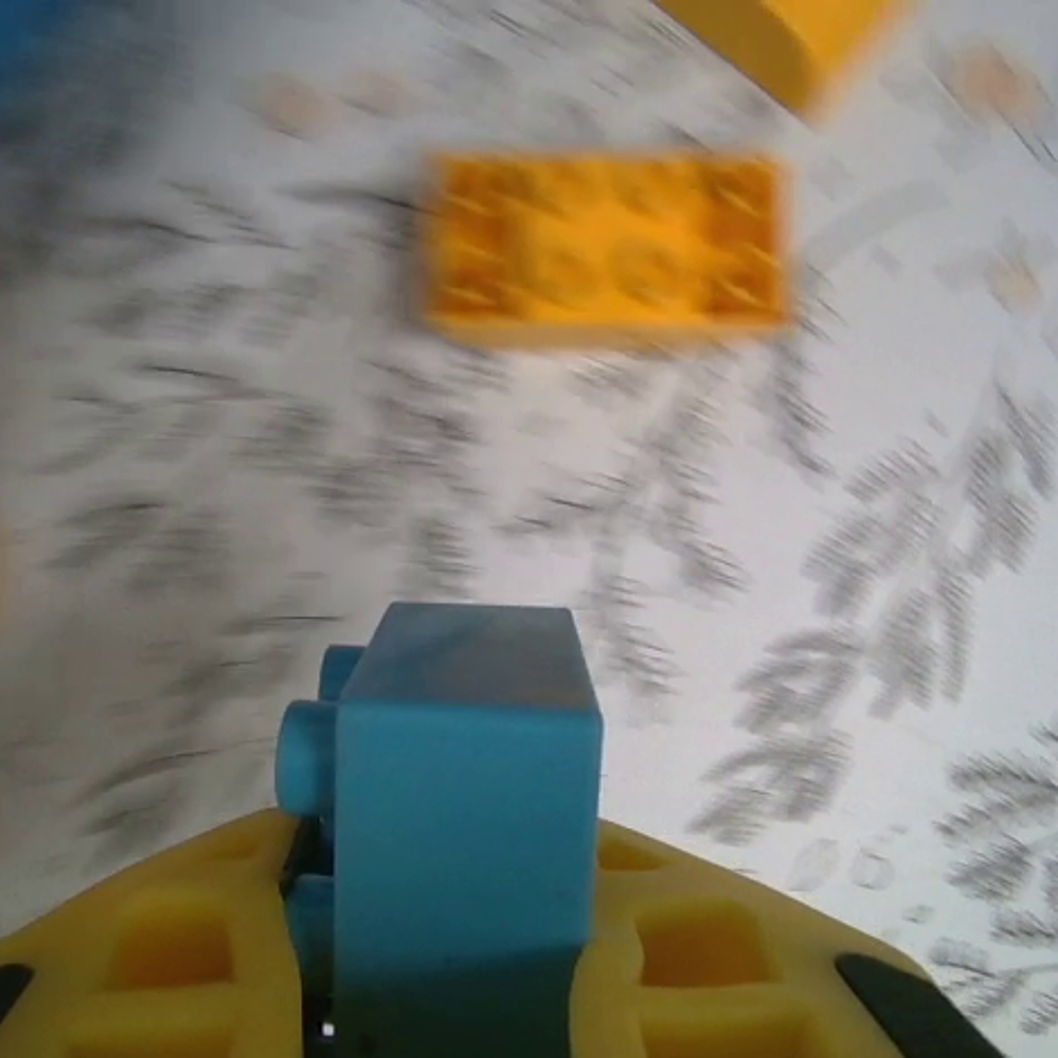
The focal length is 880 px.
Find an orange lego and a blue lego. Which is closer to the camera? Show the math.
Orange lego: at (572, 248), depth ≈ 15.5 cm
Blue lego: at (442, 759), depth ≈ 6.0 cm
Comparison: 6.0 < 15.5
Closer to the camera: blue lego
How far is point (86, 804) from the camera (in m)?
0.17
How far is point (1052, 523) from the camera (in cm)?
17.0
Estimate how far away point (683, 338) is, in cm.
16.6
